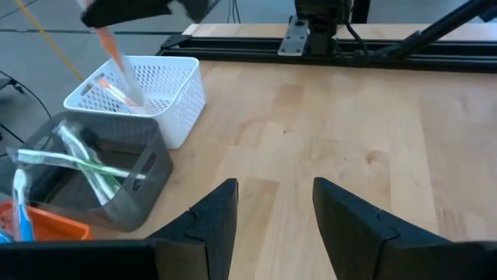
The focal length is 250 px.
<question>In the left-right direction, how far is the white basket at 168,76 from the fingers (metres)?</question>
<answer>Left 0.166 meters.</answer>
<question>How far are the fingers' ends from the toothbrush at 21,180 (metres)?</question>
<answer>0.366 meters.</answer>
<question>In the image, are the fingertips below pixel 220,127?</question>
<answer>Yes.</answer>
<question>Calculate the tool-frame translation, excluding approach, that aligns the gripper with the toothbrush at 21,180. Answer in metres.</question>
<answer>Left 0.302 meters, down 0.097 meters.</answer>
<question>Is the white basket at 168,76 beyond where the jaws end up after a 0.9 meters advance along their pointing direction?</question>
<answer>No.</answer>
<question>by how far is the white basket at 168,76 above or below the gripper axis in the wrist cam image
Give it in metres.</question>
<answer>Up 0.011 meters.</answer>
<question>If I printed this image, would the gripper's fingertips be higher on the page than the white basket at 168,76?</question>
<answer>No.</answer>
